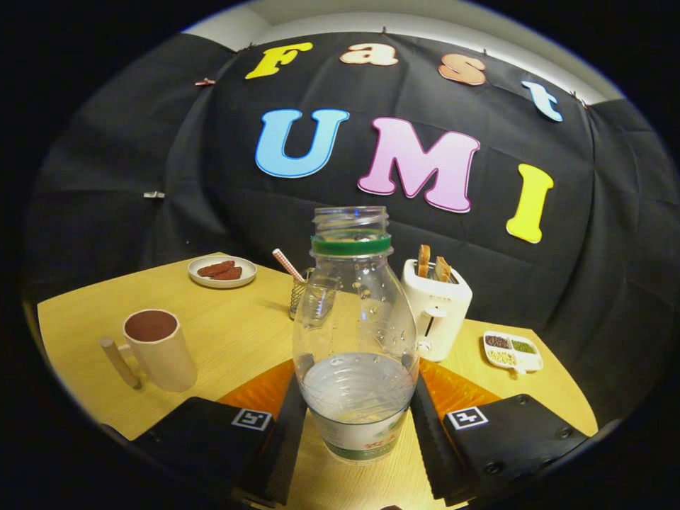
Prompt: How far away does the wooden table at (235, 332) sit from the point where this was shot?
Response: The depth of the wooden table at (235, 332) is 363 mm.

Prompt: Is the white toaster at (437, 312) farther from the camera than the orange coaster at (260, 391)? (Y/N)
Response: Y

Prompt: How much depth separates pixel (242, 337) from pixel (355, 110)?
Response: Depth-wise, pixel (355, 110) exceeds pixel (242, 337) by 256 mm.

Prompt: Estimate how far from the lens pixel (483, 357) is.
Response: The distance between the camera and pixel (483, 357) comes out to 360 mm.

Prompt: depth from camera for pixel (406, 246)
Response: Pixel (406, 246) sits 650 mm from the camera.

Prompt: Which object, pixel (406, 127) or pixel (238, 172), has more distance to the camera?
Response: As for pixel (406, 127) and pixel (238, 172), the farther away is pixel (238, 172).

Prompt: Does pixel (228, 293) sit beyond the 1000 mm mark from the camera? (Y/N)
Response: N

